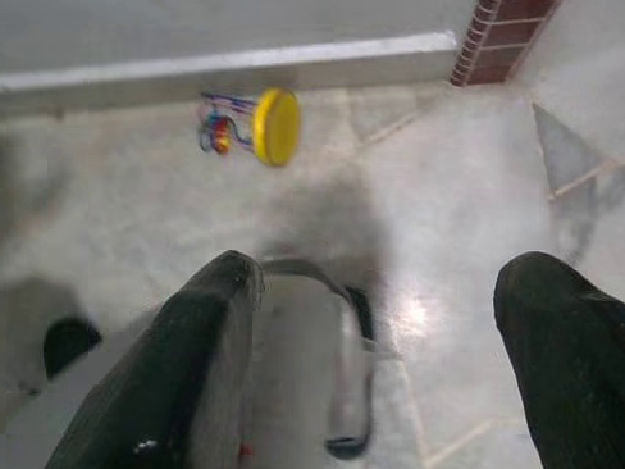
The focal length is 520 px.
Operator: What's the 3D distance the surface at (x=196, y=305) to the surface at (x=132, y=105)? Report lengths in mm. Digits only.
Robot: 641
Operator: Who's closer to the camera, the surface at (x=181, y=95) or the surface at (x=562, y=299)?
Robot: surface at (x=562, y=299)
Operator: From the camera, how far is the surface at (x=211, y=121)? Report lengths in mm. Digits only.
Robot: 645
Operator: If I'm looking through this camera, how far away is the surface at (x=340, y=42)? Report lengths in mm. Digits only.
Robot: 548
